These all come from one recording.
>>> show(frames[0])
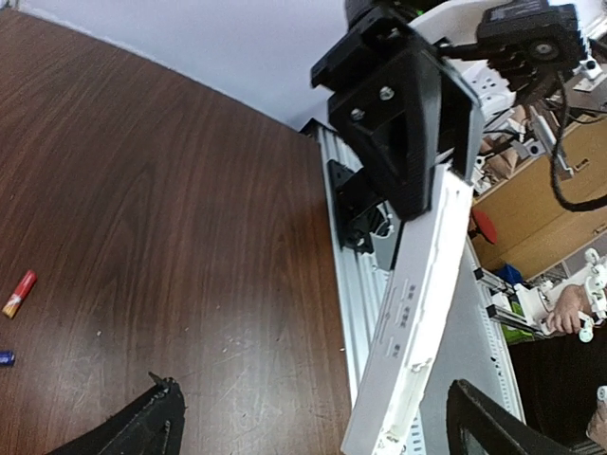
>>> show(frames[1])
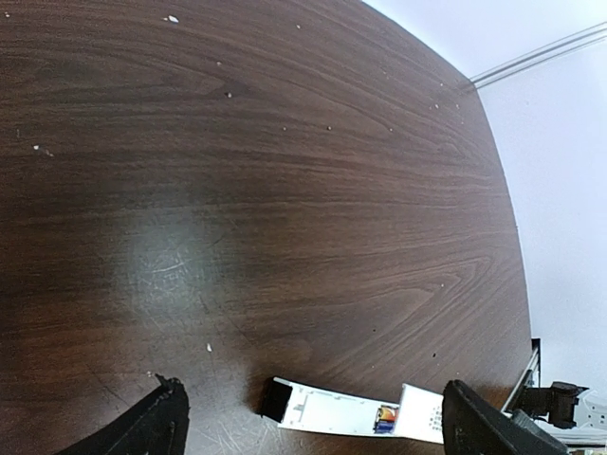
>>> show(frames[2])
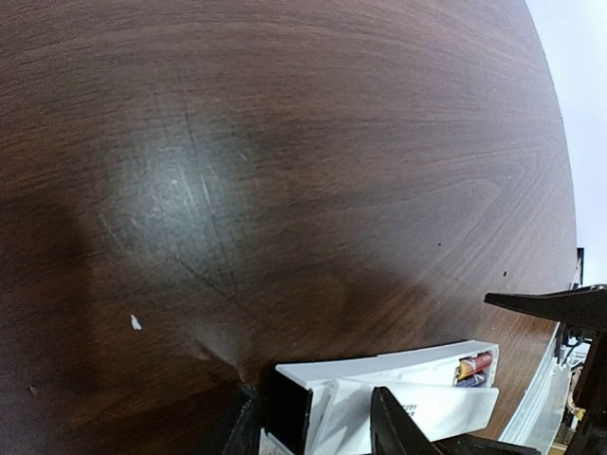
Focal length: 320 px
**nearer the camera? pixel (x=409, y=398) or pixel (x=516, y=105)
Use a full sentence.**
Checking pixel (x=409, y=398) against pixel (x=516, y=105), the one with less depth is pixel (x=409, y=398).

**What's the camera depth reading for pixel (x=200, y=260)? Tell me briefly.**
The distance from the camera to pixel (x=200, y=260) is 8.9 centimeters.

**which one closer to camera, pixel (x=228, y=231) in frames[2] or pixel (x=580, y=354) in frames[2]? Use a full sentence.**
Of pixel (x=228, y=231) in frames[2] and pixel (x=580, y=354) in frames[2], the one in front from the camera's view is pixel (x=228, y=231) in frames[2].

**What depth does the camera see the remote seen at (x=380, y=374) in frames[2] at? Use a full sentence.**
From where the picture was taken, the remote seen at (x=380, y=374) in frames[2] is about 10.5 centimeters away.

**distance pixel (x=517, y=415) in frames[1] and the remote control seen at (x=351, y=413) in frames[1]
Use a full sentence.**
The distance from pixel (x=517, y=415) in frames[1] to the remote control seen at (x=351, y=413) in frames[1] is 12.8 centimeters.

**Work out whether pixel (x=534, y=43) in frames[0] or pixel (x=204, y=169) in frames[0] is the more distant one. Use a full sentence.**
Comparing how far pixel (x=534, y=43) in frames[0] and pixel (x=204, y=169) in frames[0] are from the camera, the farther is pixel (x=204, y=169) in frames[0].

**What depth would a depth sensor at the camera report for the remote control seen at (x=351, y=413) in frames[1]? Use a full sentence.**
The z-distance from the camera to the remote control seen at (x=351, y=413) in frames[1] is 20.0 centimeters.

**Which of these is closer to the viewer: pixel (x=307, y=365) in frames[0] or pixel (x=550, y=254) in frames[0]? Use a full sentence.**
The nearer to the camera, of pixel (x=307, y=365) in frames[0] and pixel (x=550, y=254) in frames[0], is pixel (x=307, y=365) in frames[0].

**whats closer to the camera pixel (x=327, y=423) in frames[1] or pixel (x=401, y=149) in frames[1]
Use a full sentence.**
Out of pixel (x=327, y=423) in frames[1] and pixel (x=401, y=149) in frames[1], closest to the camera is pixel (x=327, y=423) in frames[1].

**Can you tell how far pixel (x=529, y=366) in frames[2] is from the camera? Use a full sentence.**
From where the picture was taken, pixel (x=529, y=366) in frames[2] is about 30.5 centimeters away.

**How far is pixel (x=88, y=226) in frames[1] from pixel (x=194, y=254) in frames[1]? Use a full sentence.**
Measured in 3D, the distance from pixel (x=88, y=226) in frames[1] to pixel (x=194, y=254) in frames[1] is 6.4 centimeters.

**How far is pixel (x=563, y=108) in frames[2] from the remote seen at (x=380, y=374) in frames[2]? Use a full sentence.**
Between pixel (x=563, y=108) in frames[2] and the remote seen at (x=380, y=374) in frames[2], the distance is 69.2 centimeters.

